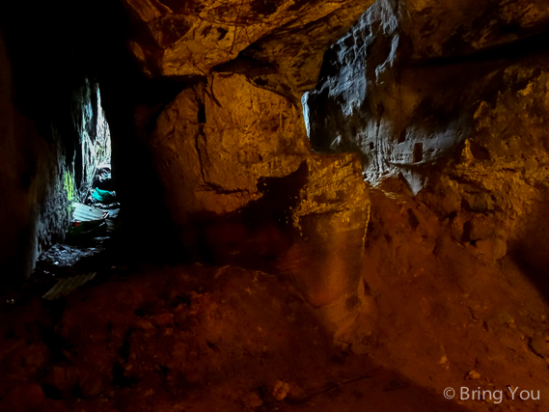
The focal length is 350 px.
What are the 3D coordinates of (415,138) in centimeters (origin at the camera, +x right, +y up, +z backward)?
(199, 95, -488)

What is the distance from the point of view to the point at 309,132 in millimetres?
7215

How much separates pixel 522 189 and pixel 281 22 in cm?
323

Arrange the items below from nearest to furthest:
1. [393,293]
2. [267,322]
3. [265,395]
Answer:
[265,395], [267,322], [393,293]

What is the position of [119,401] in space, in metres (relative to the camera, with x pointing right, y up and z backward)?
(-1.05, -1.33, -2.40)

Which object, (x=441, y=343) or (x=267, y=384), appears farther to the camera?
(x=441, y=343)

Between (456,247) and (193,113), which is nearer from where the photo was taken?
(193,113)

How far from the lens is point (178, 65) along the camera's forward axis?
309 centimetres

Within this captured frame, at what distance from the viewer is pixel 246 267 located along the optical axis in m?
3.52

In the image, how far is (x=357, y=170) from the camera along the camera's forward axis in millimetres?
3693

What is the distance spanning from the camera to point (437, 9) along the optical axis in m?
4.41

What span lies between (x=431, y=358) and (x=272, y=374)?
1602 mm

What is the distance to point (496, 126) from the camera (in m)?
3.97

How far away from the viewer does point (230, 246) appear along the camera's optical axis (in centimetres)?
349

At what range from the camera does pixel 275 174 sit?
11.4 ft

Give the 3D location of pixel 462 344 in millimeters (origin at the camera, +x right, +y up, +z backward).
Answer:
(1900, -1402, -3483)

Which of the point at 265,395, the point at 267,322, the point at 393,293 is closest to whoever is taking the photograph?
the point at 265,395

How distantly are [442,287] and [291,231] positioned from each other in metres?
1.95

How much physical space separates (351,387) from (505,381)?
1.43 meters

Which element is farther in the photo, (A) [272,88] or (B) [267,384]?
(A) [272,88]

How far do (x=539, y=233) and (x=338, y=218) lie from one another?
7.70ft

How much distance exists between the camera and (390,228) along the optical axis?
4.39m

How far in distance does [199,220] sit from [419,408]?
2514 mm
